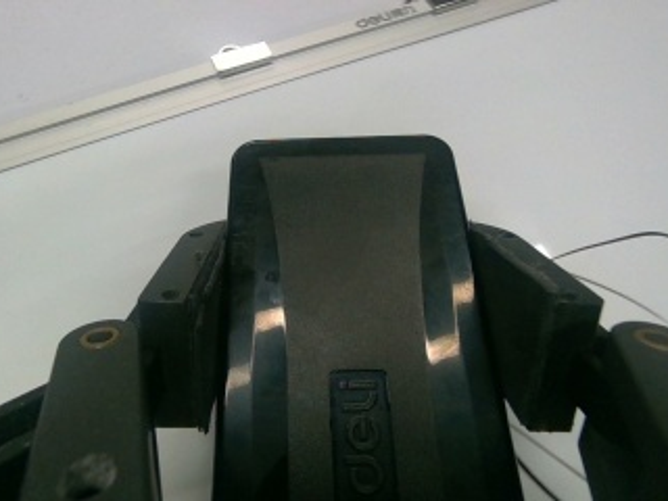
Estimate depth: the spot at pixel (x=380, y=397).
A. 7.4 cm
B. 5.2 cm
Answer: A
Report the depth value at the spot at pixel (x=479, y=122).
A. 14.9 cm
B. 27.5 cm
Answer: A
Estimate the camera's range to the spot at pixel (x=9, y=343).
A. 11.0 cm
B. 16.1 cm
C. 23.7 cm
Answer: A
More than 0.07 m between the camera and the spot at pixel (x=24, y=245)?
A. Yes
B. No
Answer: A
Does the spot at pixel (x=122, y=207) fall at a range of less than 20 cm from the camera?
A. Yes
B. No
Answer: A
